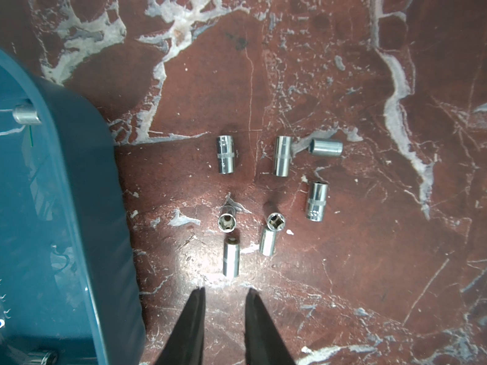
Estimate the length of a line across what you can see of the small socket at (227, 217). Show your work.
Real size ≈ 1.9 cm
Edge pixels: (227, 205), (227, 232)
Size in pixels = 232 - 205 = 27 px
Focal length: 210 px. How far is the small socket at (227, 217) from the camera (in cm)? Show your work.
Depth = focal length · real size / size in pixels = 210 · 1.9 / 27 = 14.8 cm
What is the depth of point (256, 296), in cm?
8.6
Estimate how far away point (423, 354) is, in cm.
17.1
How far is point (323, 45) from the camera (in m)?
0.139
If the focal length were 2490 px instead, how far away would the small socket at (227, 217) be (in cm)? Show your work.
Depth = focal length · real size / size in pixels = 2490 · 1.9 / 27 = 175.2 cm
